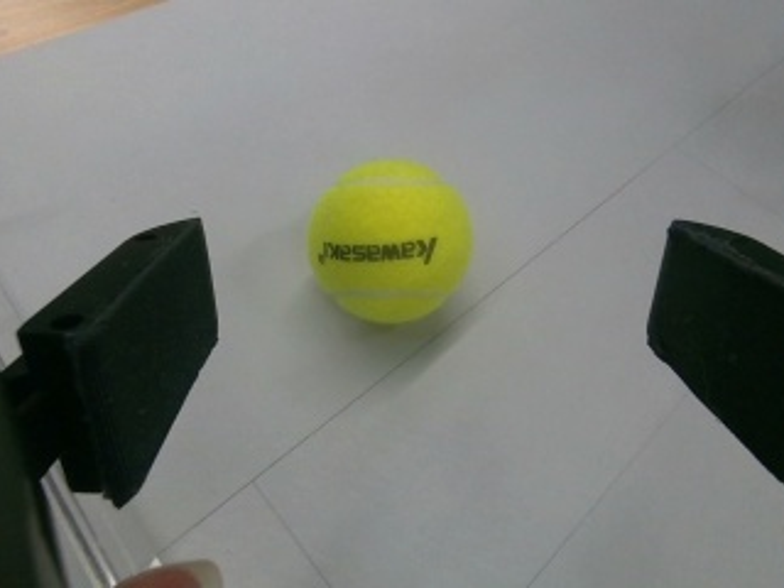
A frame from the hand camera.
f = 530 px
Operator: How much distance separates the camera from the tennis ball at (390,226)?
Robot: 7.5 in, roughly.
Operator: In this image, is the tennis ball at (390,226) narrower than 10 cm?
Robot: yes
